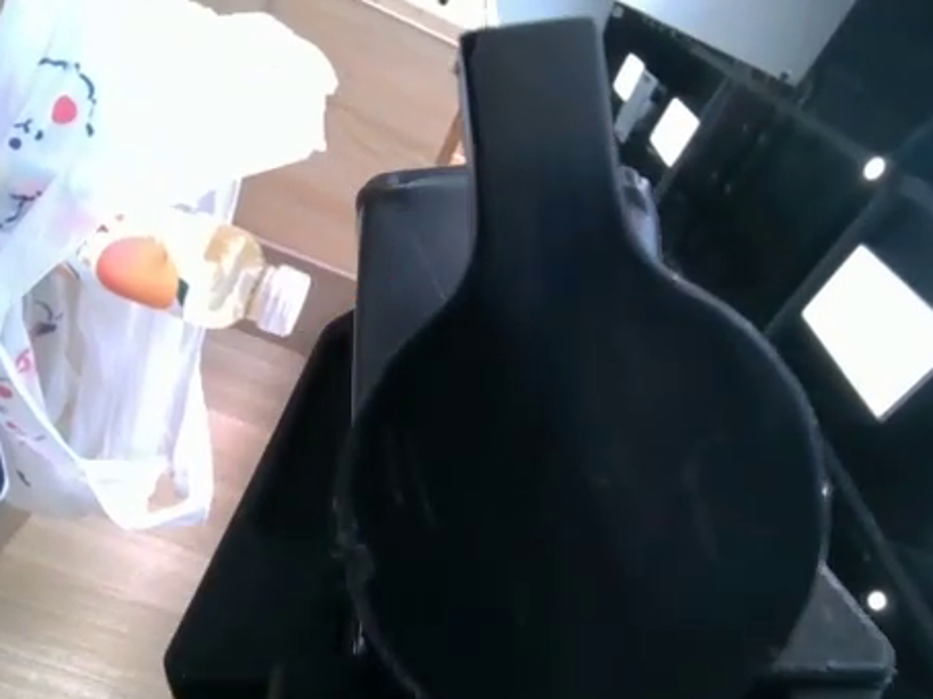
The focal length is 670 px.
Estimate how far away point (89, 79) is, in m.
0.334
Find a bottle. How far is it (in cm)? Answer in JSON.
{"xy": [175, 260], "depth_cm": 37.2}
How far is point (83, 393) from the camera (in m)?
0.507
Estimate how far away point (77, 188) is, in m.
0.336
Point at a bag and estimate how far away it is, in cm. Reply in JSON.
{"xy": [124, 126], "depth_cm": 34.0}
